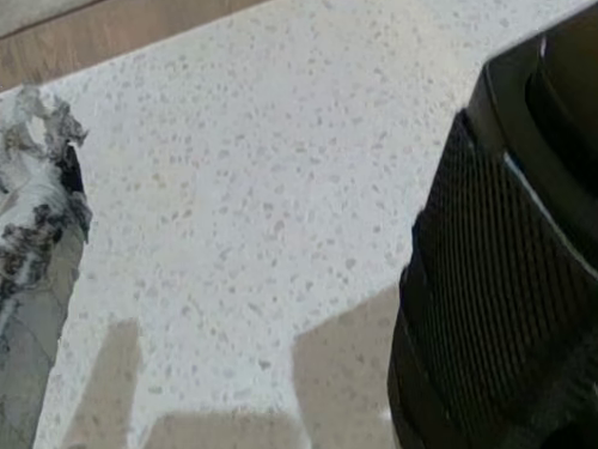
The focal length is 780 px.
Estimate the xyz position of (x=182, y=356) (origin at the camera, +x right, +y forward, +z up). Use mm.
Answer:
(-46, 304, -51)

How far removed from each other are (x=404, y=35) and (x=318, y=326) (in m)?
0.15

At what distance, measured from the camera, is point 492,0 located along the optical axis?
0.37m

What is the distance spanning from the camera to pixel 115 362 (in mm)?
308

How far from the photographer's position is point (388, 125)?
0.34 meters

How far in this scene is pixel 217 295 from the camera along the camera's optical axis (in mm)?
317

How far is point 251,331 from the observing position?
0.999 ft

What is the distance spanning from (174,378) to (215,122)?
12.7 cm

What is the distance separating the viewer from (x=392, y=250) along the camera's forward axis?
308 millimetres

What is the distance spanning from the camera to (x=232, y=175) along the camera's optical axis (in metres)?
0.35

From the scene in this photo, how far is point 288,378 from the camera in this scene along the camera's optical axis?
29.0cm

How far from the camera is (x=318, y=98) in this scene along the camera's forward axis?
1.184ft

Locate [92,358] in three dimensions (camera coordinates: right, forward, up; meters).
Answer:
(-0.082, 0.311, -0.053)

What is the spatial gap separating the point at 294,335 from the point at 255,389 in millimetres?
25

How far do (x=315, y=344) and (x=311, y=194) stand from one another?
0.07 meters

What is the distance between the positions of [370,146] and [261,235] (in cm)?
6.1

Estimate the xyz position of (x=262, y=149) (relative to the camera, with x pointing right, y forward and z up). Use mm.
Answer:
(-17, 353, 34)
